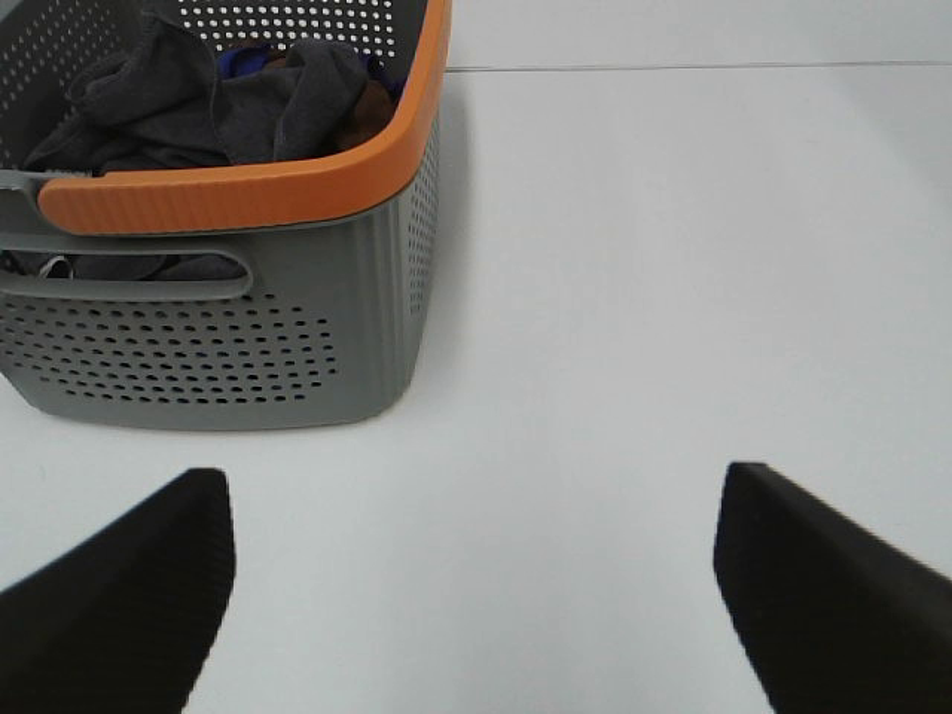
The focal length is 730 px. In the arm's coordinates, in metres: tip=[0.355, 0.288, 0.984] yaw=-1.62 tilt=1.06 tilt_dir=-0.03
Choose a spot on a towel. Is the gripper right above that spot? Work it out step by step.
Towel: pixel (165, 97)
Where the gripper would land: below the picture
Offset right in the picture ≈ -0.191 m
Offset up in the picture ≈ 0.347 m
Picture right, in the arm's axes = (cos(yaw), sin(yaw)) = (cos(-1.62), sin(-1.62)) = (-0.049, -0.999)
Picture up, in the arm's axes = (-sin(yaw), cos(yaw)) = (0.999, -0.049)
Move = offset right × picture right + offset up × picture up = -0.191 × (-0.049, -0.999) + 0.347 × (0.999, -0.049) = (0.356, 0.174) m
Goal = tip + move = (0.355, 0.288) + (0.356, 0.174) = (0.711, 0.462) m
Length of the move = √(0.356² + 0.174²) = 0.396 m
Lined up (within 0.02 m)? 0.396 ≥ 0.02, so no
